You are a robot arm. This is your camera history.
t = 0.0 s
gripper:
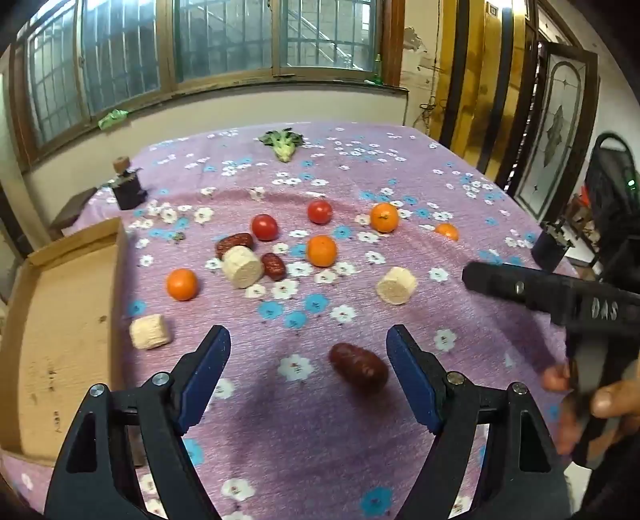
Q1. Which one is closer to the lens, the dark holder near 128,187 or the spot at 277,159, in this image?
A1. The dark holder near 128,187.

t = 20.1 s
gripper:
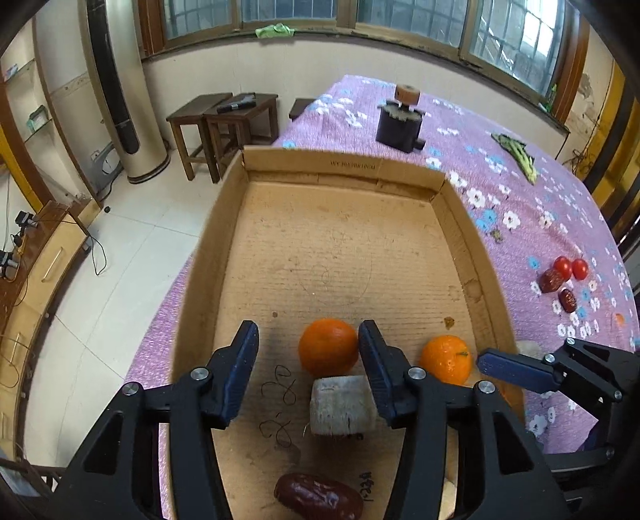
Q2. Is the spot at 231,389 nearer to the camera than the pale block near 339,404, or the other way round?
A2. The spot at 231,389.

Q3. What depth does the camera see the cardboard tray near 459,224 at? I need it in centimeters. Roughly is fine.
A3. 19 cm.

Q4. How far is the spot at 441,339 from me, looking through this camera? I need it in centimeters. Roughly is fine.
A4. 13 cm.

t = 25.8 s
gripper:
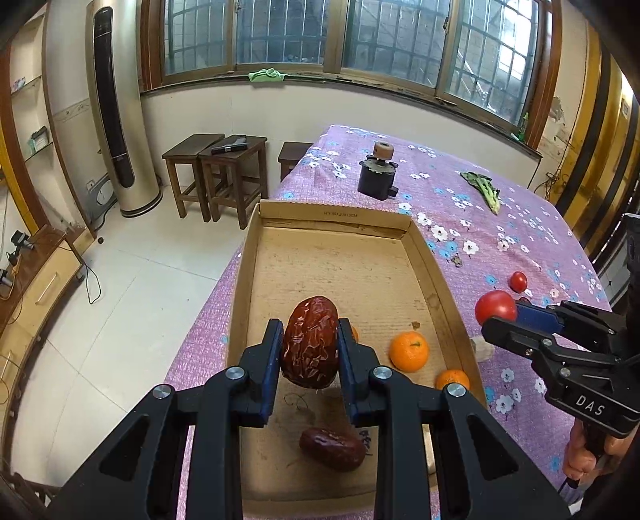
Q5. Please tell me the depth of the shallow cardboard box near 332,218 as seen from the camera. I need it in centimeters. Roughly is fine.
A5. 30 cm.

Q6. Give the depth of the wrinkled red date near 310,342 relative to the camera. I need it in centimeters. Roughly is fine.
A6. 10 cm.

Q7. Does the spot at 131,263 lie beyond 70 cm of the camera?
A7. Yes.

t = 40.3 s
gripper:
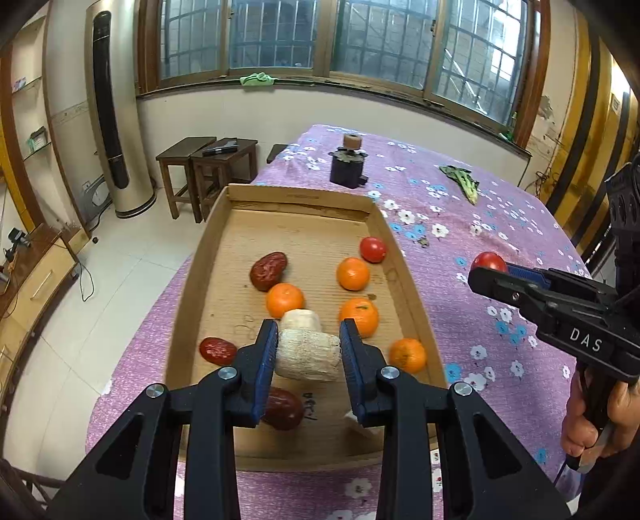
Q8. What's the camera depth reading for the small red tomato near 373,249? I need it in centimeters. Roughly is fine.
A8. 27 cm.

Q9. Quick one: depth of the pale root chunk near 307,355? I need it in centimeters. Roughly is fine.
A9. 10 cm.

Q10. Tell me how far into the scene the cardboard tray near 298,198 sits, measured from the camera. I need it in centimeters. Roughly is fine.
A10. 32 cm.

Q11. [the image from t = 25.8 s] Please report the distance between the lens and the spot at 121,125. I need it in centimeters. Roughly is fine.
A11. 103 cm.

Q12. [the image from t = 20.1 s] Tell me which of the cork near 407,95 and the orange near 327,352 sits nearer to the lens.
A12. The orange.

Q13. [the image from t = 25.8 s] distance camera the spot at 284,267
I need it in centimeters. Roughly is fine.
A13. 26 cm.

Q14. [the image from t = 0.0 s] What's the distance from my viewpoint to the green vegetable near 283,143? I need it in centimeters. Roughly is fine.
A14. 47 cm.

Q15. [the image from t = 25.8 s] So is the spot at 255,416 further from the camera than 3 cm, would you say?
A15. Yes.

